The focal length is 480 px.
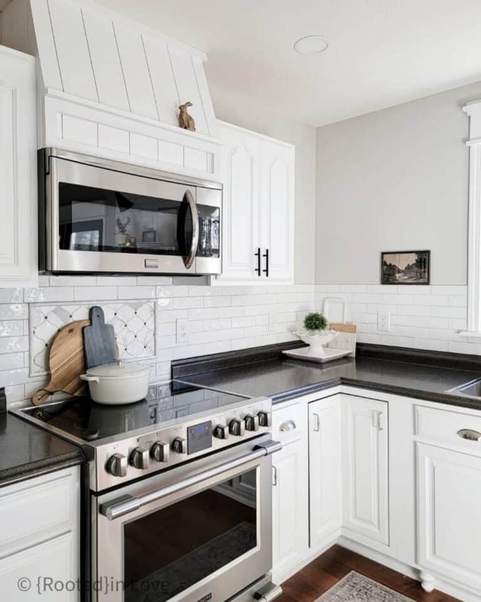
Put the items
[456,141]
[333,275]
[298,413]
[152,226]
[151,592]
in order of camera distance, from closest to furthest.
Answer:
[151,592]
[152,226]
[298,413]
[456,141]
[333,275]

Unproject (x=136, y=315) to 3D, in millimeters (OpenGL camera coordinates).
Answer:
(-523, -73, -2441)

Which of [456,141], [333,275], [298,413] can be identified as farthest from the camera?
[333,275]

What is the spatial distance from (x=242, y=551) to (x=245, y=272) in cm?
133

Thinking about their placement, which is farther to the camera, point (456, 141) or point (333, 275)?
point (333, 275)

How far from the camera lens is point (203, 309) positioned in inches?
110

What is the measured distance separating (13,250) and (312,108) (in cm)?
223

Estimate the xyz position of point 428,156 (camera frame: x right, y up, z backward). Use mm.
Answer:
(1154, 883, -2969)

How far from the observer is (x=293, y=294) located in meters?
3.44

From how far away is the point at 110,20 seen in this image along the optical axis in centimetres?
202

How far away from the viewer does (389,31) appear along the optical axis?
86.4 inches

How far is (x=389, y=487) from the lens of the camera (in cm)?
246

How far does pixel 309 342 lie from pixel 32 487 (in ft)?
6.81

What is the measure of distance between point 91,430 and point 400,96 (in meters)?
2.60

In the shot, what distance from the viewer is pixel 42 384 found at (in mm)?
2092

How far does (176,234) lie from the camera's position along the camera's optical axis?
6.89ft

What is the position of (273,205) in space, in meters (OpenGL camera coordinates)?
(0.19, 0.54, -2.76)

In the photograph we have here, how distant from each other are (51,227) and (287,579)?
202cm

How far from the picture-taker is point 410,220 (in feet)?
10.1

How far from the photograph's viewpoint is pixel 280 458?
2307 mm

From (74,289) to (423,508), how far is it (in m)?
1.94

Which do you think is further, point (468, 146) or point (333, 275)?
point (333, 275)

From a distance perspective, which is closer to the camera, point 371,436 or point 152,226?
point 152,226
